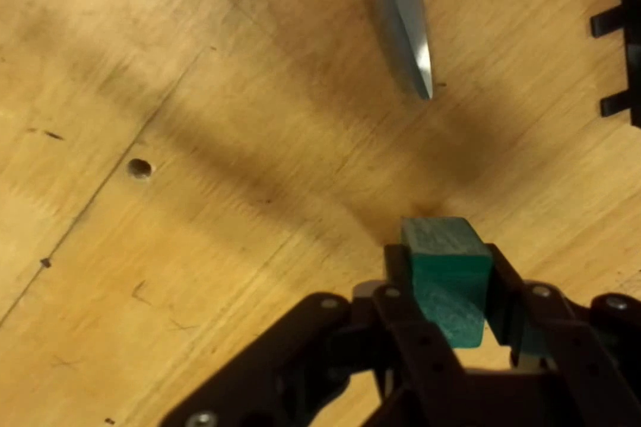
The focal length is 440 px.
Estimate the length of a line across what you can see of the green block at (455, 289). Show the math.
Physical size: about 5.2 cm
Endpoints: (440, 218), (468, 348)
Size in the image = sqrt((468 - 440)^2 + (348 - 218)^2) = 133 px
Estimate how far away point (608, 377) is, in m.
0.086
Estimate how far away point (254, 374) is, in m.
0.092
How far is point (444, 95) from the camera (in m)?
0.175
